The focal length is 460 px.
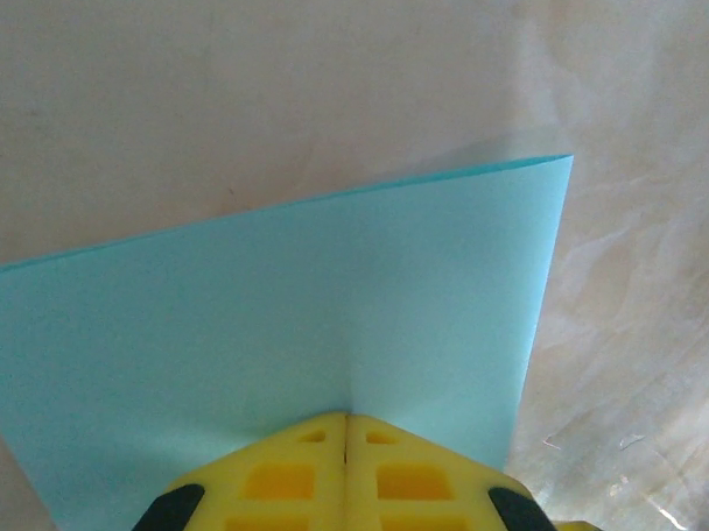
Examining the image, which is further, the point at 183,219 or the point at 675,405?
the point at 675,405

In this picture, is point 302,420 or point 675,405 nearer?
point 302,420

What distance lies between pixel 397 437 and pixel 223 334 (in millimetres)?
35

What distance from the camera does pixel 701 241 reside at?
13.3 cm

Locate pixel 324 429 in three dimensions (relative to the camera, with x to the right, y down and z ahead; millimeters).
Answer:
(-5, 29, 82)

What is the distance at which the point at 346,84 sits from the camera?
6.4cm

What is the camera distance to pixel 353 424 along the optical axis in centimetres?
8.4

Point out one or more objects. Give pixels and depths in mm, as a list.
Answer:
- blue sheet (327, 303): 78 mm

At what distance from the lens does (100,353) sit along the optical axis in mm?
63

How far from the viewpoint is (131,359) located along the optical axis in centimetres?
6.6

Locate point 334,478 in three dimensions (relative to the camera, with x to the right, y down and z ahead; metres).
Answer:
(-0.003, 0.031, 0.066)

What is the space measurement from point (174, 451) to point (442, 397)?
0.189 feet

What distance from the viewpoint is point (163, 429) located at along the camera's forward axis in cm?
7.3

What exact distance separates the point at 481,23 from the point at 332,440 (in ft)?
0.232

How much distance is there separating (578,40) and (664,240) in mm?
68

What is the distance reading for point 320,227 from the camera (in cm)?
7.1

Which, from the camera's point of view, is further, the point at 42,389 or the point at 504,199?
the point at 504,199

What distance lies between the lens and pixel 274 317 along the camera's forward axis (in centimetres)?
7.4
